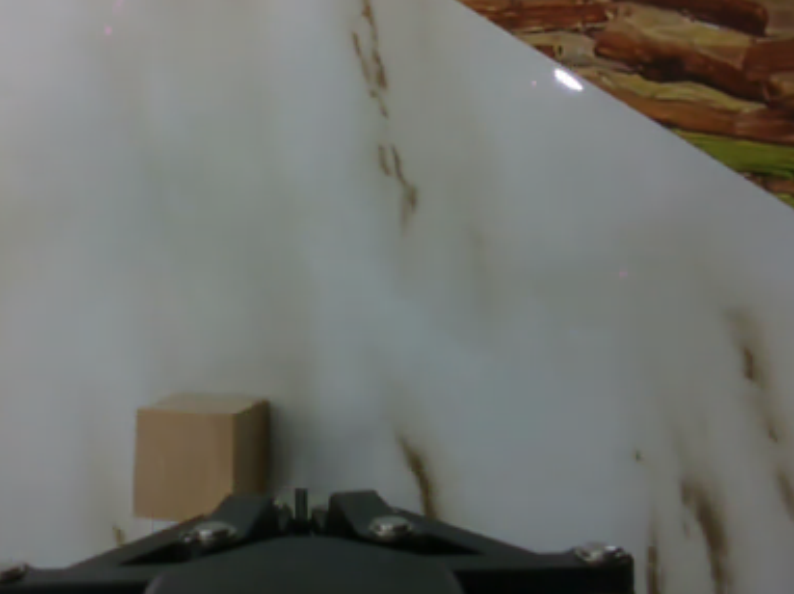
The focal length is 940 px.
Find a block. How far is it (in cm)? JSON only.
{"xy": [200, 457], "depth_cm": 25.9}
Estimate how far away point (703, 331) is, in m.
0.26
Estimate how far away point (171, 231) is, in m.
0.30
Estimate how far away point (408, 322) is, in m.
0.28
